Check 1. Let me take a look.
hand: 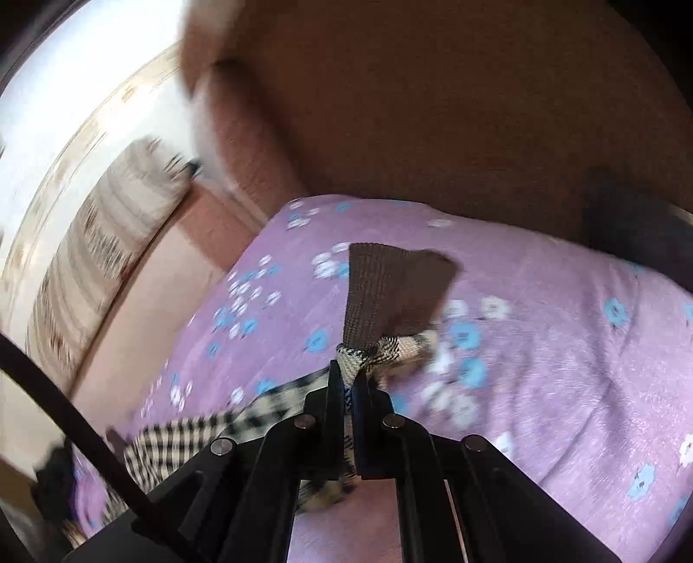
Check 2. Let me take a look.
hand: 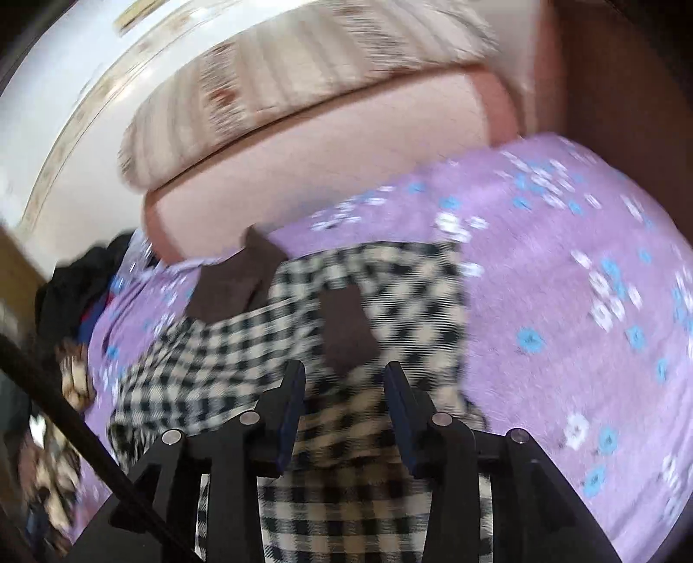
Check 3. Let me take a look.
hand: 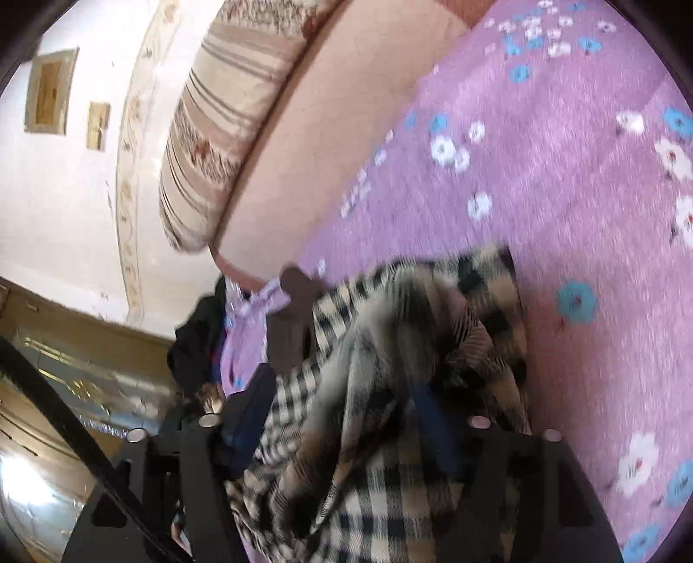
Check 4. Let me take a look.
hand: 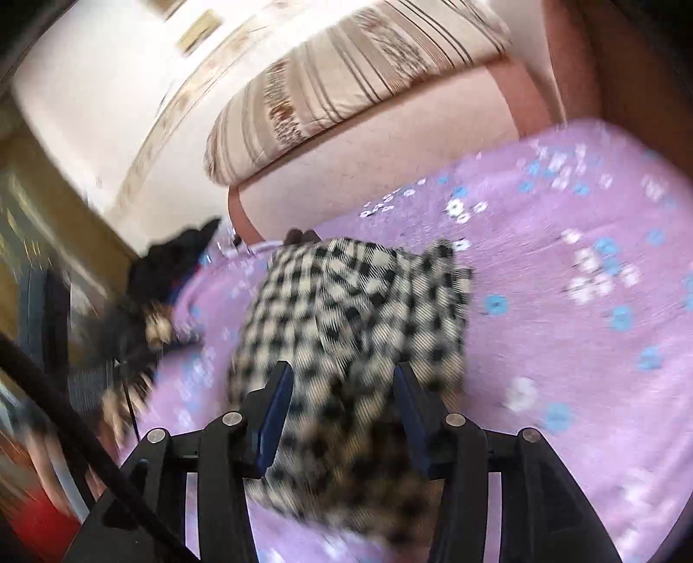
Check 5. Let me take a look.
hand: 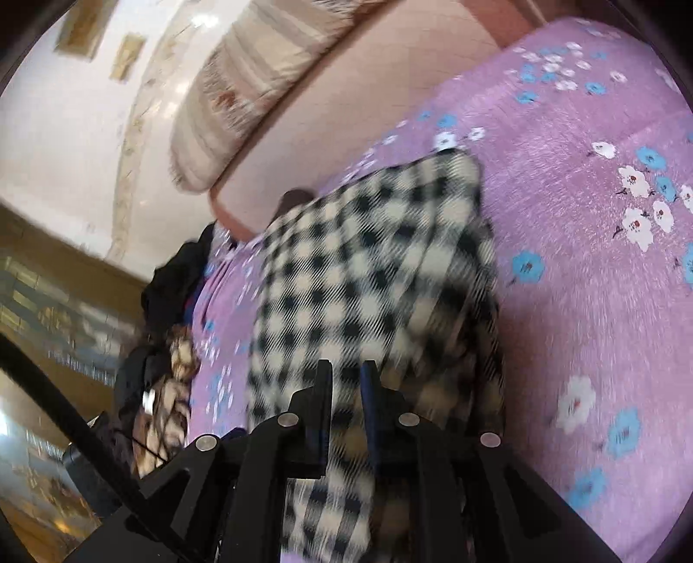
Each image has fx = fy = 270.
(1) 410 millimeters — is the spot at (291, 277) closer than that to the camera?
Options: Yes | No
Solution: Yes
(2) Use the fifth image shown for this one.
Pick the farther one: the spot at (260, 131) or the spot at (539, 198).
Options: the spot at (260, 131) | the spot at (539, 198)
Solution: the spot at (260, 131)
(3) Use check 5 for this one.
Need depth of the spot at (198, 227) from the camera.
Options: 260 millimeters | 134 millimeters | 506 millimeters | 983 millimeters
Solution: 983 millimeters
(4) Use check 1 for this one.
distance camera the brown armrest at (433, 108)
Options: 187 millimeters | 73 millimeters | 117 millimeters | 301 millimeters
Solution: 187 millimeters
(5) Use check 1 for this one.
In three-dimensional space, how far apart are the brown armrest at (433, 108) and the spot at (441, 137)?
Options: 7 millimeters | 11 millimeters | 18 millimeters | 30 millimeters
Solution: 30 millimeters
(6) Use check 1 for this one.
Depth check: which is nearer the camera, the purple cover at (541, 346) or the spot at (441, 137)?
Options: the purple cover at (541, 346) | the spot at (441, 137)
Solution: the purple cover at (541, 346)
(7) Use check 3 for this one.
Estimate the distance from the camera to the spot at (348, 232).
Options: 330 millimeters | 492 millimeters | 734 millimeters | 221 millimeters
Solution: 330 millimeters
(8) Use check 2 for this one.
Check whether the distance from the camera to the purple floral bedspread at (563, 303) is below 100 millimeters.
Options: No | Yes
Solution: No
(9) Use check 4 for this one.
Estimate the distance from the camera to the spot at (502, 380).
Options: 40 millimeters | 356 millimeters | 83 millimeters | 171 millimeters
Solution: 171 millimeters
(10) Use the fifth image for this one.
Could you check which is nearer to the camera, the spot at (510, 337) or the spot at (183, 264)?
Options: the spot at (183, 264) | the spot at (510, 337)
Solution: the spot at (510, 337)
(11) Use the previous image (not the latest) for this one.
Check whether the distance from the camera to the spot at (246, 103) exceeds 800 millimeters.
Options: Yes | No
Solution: No
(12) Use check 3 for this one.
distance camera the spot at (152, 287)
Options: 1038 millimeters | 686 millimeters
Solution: 1038 millimeters
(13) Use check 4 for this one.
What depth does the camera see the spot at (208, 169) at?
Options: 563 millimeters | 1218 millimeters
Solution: 563 millimeters
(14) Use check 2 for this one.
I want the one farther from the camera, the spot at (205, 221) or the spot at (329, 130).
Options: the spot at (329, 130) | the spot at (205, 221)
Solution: the spot at (205, 221)
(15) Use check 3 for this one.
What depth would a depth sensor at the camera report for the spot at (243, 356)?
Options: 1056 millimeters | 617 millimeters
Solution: 617 millimeters
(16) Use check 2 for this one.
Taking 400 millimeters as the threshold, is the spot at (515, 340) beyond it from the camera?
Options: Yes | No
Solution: No
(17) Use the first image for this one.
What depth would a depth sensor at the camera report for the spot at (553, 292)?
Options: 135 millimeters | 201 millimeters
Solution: 135 millimeters
